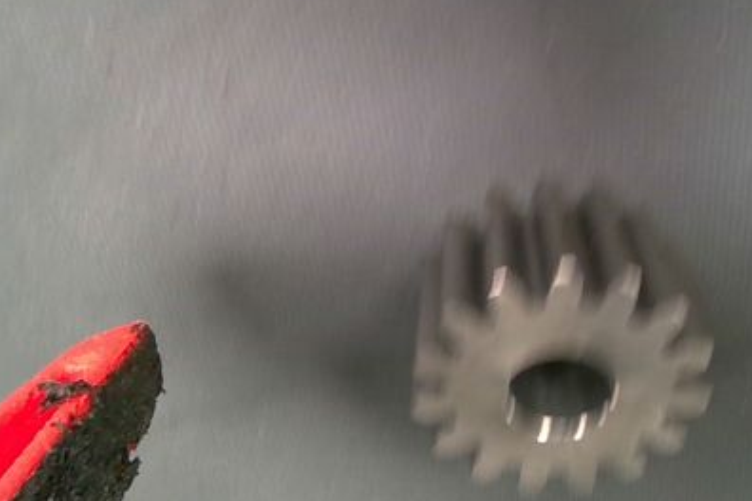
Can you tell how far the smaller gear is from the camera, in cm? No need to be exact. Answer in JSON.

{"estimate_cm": 10}

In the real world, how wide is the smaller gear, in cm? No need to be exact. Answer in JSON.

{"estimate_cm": 4}

